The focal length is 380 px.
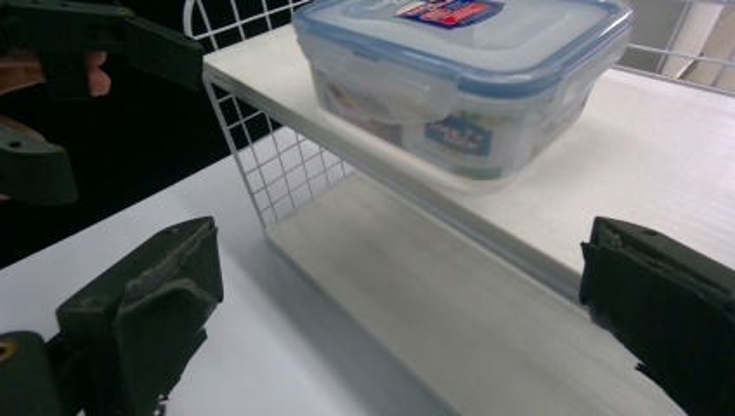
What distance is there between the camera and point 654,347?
0.071 m

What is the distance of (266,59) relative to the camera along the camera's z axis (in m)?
0.265

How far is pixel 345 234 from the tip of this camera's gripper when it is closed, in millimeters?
283

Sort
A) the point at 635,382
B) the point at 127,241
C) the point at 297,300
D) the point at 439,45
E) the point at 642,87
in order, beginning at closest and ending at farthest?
1. the point at 439,45
2. the point at 642,87
3. the point at 635,382
4. the point at 297,300
5. the point at 127,241

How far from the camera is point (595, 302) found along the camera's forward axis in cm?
8.5

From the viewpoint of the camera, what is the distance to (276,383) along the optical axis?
30.3 centimetres

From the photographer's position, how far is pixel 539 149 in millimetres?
154

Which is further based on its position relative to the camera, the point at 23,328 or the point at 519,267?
the point at 23,328

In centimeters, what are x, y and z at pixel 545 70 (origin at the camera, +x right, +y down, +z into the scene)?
(5.5, -4.2, 11.5)

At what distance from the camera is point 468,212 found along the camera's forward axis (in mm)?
142

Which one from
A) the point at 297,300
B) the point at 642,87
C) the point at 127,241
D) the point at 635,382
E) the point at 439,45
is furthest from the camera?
the point at 127,241

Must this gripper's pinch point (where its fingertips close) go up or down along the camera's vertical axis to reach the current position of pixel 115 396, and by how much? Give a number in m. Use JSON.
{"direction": "down", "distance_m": 0.023}

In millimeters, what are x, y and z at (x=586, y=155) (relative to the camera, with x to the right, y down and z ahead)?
(94, -22, 160)

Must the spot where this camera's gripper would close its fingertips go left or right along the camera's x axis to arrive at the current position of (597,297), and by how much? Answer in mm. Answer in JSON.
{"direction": "right", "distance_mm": 43}

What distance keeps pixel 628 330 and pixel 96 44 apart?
234mm

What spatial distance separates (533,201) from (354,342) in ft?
0.749

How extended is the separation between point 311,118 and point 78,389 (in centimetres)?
16.4

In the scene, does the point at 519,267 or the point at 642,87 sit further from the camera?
the point at 642,87

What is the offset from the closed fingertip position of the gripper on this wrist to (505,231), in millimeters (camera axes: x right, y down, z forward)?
(40, 2, 21)

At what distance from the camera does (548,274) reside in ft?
0.413

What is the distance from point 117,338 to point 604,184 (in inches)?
6.33

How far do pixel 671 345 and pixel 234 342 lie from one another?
330mm

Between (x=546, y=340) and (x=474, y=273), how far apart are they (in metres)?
0.080

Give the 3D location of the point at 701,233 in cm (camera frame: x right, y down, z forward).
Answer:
(11.4, 0.9, 12.8)

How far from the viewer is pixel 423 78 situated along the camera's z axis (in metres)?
0.126

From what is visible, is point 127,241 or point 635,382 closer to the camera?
point 635,382

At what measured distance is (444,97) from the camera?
0.123 metres
